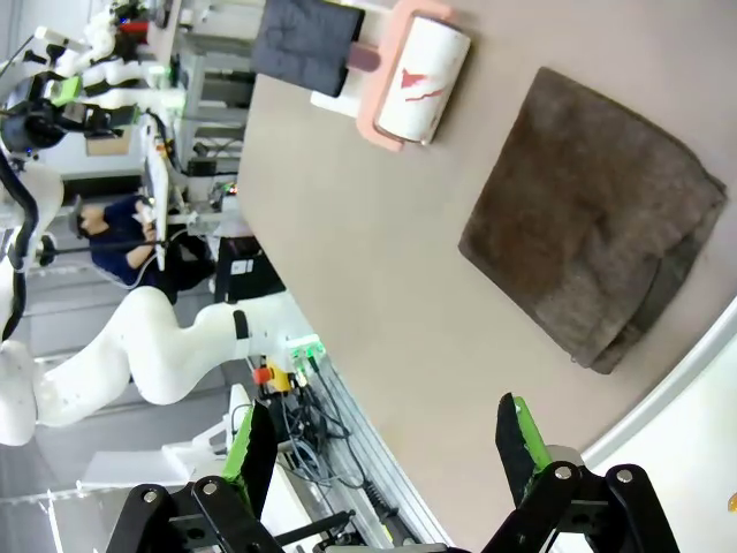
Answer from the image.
Report the point-to-point distance between the spot at x=508, y=206 and the table @ x=380, y=300. Give it in inches. Just the number.

8.0

Is the separation between the table @ x=380, y=300 and the camera under 8in? (Y/N)

N.

Please tell me the depth of the spot at x=671, y=353 as seen from the camera. Give it in inches. Just the number.

8.7

Would the spot at x=508, y=206 be more than 30in from the camera in this shot? (Y/N)

N.

